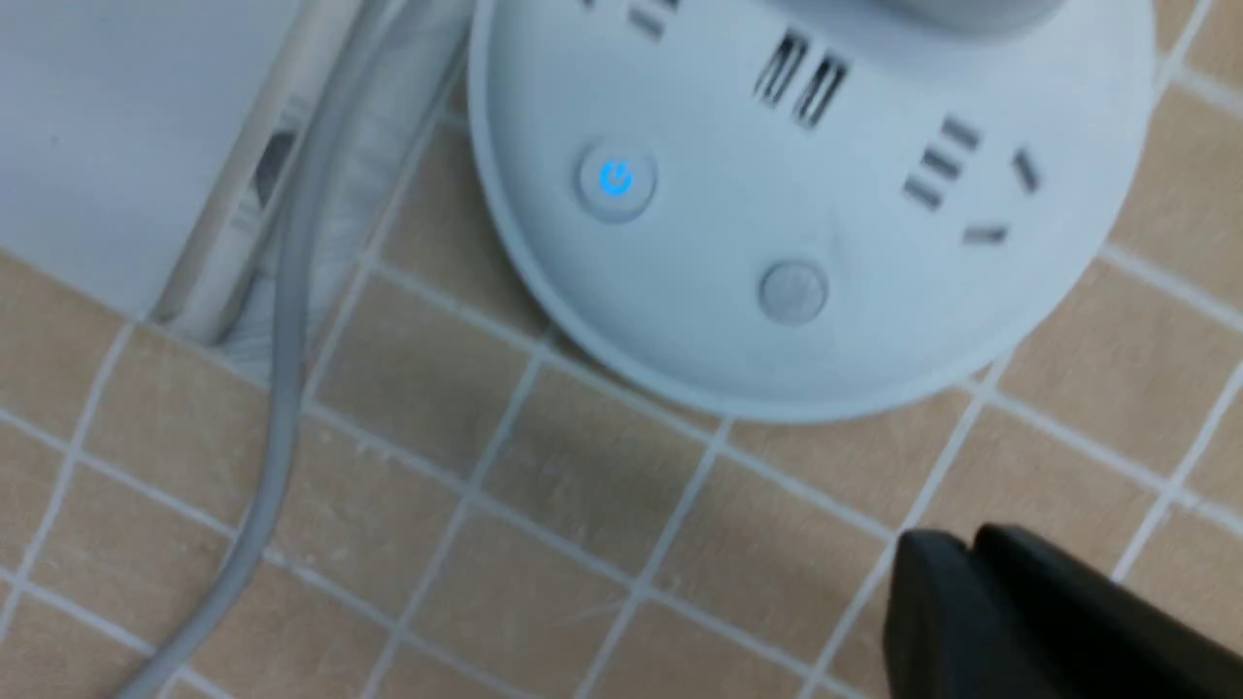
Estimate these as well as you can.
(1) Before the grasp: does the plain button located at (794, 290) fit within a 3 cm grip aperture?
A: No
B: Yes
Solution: B
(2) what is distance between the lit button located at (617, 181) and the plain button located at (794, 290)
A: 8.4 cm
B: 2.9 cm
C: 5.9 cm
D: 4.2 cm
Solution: D
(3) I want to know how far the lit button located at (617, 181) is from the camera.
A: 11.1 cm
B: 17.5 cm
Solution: B
